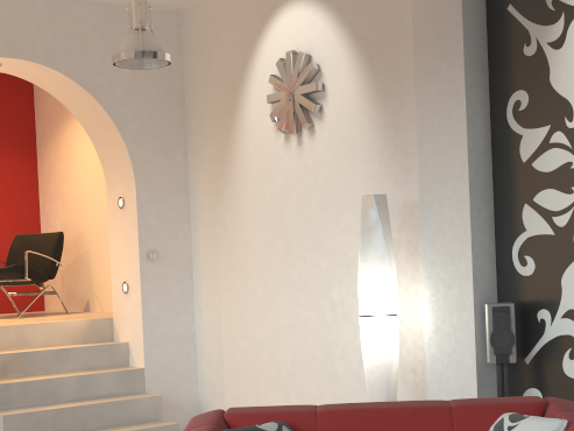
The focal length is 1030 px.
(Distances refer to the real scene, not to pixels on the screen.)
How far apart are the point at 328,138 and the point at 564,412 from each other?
331 cm

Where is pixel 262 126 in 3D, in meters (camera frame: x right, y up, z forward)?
(-0.18, 0.66, 7.79)

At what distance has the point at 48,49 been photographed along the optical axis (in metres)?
7.95

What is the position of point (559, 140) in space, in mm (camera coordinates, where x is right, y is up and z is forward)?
(1470, 402, 5617)

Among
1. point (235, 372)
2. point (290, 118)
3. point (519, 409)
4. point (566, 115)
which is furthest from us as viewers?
point (235, 372)

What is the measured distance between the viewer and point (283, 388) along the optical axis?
7607 millimetres

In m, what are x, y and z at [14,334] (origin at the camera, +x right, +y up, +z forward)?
(-2.16, -0.95, 8.14)

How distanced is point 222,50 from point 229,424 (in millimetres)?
4306

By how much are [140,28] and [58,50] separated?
5.30 ft

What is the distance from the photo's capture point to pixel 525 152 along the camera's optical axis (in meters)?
5.80

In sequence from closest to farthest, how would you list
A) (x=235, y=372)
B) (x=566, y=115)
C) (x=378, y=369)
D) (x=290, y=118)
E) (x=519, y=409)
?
(x=519, y=409) → (x=566, y=115) → (x=378, y=369) → (x=290, y=118) → (x=235, y=372)

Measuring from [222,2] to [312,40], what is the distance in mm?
1199

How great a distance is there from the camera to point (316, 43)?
7.28m

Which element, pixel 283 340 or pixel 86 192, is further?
pixel 86 192

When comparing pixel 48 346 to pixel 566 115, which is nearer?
pixel 566 115

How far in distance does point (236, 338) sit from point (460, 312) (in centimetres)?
261

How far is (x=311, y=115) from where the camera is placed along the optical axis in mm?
7324

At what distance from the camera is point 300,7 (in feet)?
24.3

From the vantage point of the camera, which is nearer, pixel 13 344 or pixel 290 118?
pixel 290 118

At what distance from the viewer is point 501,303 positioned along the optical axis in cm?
574

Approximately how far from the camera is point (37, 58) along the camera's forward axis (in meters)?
7.90

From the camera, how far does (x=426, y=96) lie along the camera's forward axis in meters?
6.14

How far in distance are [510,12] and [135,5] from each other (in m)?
2.35
